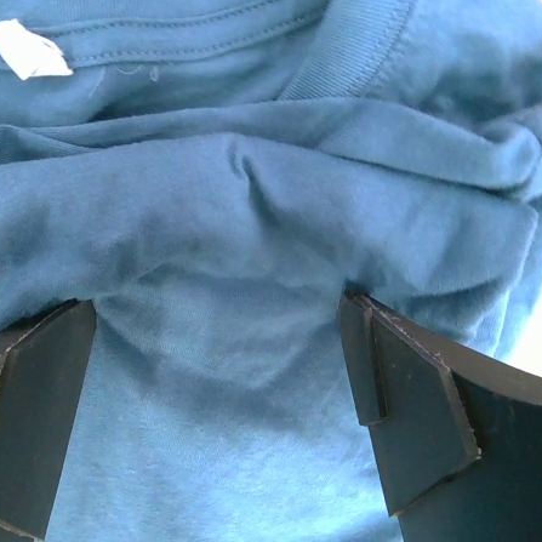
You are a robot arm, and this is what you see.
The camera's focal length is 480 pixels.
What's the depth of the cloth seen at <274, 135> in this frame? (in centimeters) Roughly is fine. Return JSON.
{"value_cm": 13}
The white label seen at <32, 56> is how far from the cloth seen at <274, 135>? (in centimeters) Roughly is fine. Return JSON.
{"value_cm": 7}
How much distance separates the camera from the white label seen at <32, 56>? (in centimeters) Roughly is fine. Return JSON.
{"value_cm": 12}
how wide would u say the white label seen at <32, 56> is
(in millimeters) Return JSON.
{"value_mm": 12}
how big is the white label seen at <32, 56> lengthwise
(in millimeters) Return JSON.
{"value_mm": 18}
